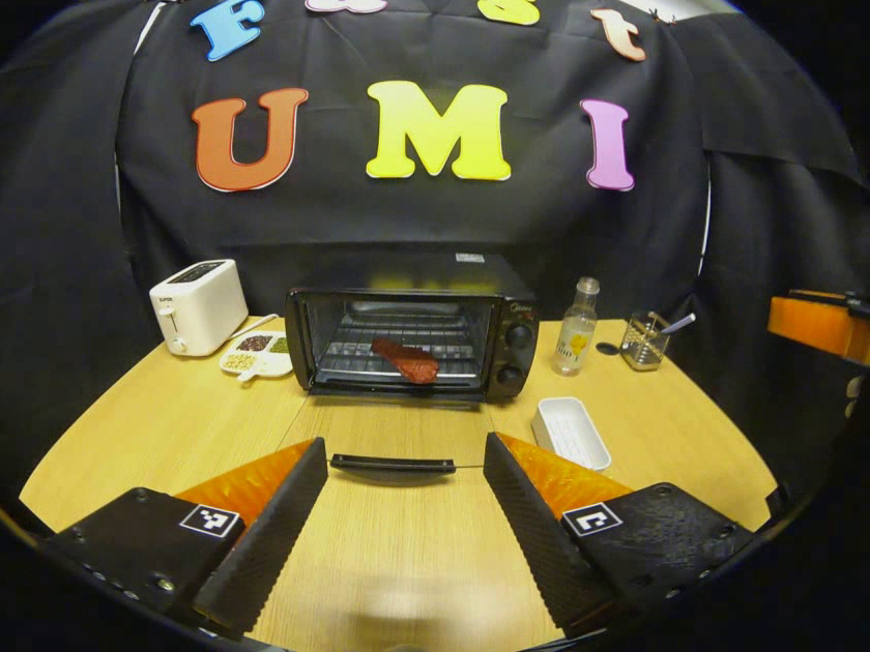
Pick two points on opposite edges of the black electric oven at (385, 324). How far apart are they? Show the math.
Physical size: about 32.7 cm
Opposite edges: (286, 323), (536, 328)
Size in pixels = sqrt((536 - 286)^2 + (328 - 323)^2) = 250 px
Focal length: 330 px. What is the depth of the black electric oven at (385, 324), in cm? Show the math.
Distance = focal length * physical size / size in pixels = 330 * 32.7 / 250 = 43.2 cm
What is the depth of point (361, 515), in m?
0.285
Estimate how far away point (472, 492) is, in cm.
31.7
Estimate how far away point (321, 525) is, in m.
0.266
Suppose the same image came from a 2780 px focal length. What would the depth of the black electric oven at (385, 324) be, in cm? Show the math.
Distance = focal length * physical size / size in pixels = 2780 * 32.7 / 250 = 363.6 cm
